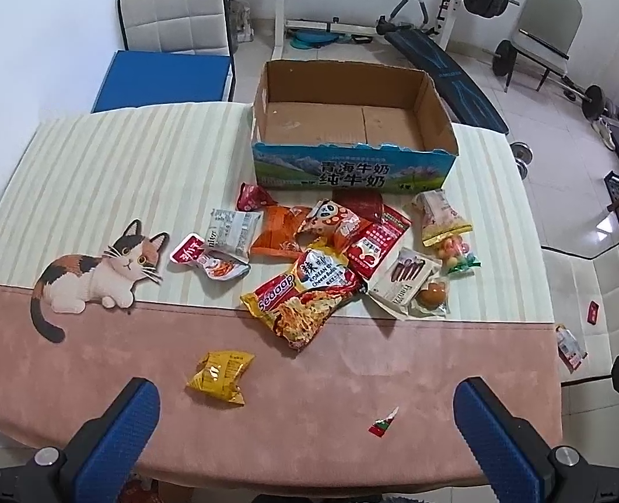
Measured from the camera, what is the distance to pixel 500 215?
2.075 feet

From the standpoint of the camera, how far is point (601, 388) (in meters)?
1.110

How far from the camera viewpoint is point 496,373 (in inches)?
19.69

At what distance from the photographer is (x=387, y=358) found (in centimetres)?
50.6

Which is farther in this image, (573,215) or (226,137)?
(573,215)

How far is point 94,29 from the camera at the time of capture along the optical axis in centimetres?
89.4

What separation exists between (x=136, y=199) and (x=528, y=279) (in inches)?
29.20

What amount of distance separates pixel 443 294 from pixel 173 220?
46.7cm

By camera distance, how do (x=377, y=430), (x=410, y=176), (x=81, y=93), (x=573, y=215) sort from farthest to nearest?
(x=573, y=215)
(x=81, y=93)
(x=410, y=176)
(x=377, y=430)

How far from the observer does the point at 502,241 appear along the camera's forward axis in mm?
606

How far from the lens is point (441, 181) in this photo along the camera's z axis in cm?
58.4

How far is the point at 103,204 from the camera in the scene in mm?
602

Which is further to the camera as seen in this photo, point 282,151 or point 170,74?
point 170,74

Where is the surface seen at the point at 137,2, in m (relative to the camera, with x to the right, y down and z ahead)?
(-0.575, -0.861, 0.897)

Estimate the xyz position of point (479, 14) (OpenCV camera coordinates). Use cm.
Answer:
(91.6, -129.4, 146.8)

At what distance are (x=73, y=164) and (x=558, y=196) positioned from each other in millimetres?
2139

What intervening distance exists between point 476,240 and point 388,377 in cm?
30.0
